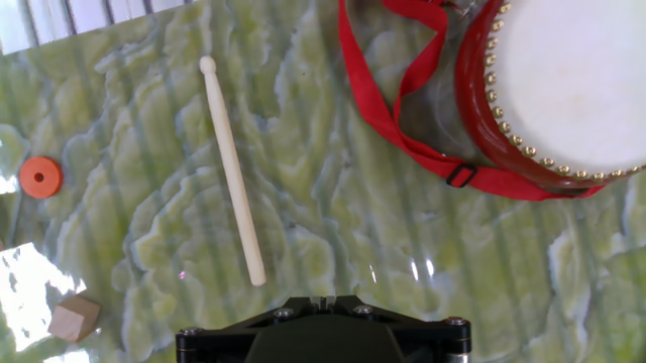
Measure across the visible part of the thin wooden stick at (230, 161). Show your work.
True size ≈ 23.0 cm
Opposite edges: (205, 56), (260, 284)
Size in pixels = √((260 − 205)² + (284 − 56)²) = 235 px
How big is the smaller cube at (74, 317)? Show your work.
True size ≈ 4.2 cm
Opposite edges: (66, 340), (82, 298)
Size in pixels = √((82 − 66)² + (340 − 298)²) = 45 px
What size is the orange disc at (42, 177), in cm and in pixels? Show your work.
True size ≈ 4.4 cm
Opposite edges: (19, 177), (63, 177)
Size in pixels = 63 − 19 = 44 px
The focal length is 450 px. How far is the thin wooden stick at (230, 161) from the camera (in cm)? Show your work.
Distance = focal length × true size / size in pixels = 450 × 23.0 / 235 = 44.0 cm
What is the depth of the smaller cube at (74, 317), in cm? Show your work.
Distance = focal length × true size / size in pixels = 450 × 4.2 / 45 = 42.0 cm
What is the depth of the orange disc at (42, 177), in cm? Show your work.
Distance = focal length × true size / size in pixels = 450 × 4.4 / 44 = 45.0 cm
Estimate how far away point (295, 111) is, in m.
0.451
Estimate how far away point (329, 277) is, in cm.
46.2
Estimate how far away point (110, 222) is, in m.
0.465
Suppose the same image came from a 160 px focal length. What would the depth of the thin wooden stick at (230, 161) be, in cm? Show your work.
Distance = focal length × true size / size in pixels = 160 × 23.0 / 235 = 15.7 cm
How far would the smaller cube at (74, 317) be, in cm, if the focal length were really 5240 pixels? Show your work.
Distance = focal length × true size / size in pixels = 5240 × 4.2 / 45 = 489.1 cm
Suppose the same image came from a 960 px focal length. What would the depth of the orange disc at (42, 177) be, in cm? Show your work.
Distance = focal length × true size / size in pixels = 960 × 4.4 / 44 = 96.0 cm
